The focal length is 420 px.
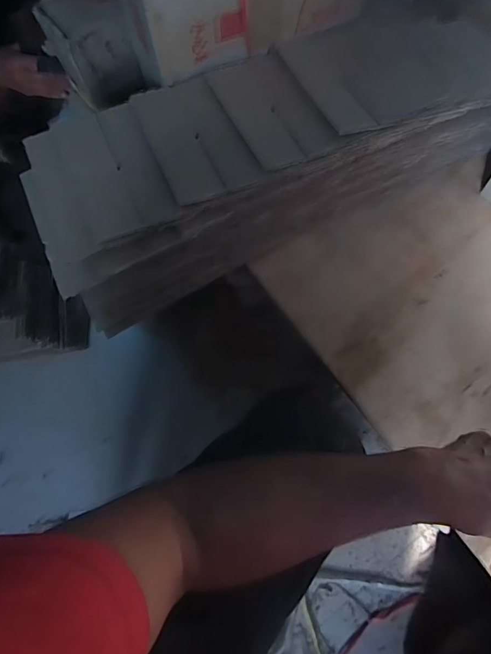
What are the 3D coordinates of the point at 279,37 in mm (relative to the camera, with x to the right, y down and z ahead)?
(43, -359, 480)

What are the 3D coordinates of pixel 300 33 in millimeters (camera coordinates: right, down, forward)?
(70, -372, 488)

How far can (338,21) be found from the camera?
48.8 cm

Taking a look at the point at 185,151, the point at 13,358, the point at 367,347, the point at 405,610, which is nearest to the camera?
the point at 185,151

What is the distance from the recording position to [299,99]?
46.1 cm

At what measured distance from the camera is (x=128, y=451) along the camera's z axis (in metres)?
0.84

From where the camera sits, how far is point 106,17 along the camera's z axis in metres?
0.52

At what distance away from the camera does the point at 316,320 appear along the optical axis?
530 millimetres

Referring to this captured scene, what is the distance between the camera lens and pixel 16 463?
0.88 meters

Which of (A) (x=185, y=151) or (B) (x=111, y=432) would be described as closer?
(A) (x=185, y=151)

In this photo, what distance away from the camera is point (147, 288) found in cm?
49.5

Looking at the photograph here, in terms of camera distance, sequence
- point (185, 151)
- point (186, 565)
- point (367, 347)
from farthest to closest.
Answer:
point (367, 347), point (185, 151), point (186, 565)

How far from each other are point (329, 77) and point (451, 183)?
25.8 cm

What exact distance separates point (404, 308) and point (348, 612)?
0.52 metres

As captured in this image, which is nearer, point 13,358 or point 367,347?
point 367,347

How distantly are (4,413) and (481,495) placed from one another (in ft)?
2.97

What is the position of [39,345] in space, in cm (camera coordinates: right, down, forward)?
(-39.4, 2.9, 83.9)

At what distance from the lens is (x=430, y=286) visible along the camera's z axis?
1.763 ft

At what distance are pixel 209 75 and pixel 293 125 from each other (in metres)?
0.13

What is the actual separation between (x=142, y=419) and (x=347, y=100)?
0.67m

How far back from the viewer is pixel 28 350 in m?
0.84

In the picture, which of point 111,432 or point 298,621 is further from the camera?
point 111,432

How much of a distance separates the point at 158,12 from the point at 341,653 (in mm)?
912
